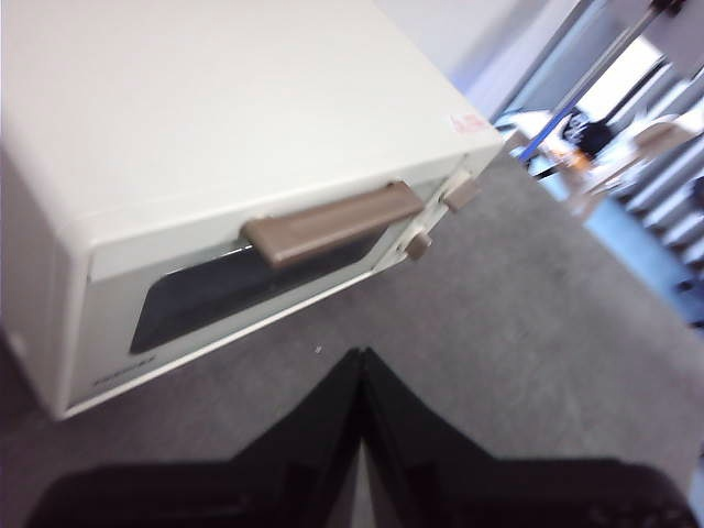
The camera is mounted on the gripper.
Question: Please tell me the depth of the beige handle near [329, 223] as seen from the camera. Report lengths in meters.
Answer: 0.280 m

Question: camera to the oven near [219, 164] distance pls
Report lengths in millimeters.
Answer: 248 mm

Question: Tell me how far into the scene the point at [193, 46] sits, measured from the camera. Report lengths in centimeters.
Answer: 29.8 cm

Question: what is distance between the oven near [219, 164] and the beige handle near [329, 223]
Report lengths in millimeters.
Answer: 67 mm

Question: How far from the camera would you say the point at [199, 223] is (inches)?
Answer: 9.0 in

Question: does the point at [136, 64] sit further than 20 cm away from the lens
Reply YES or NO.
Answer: YES

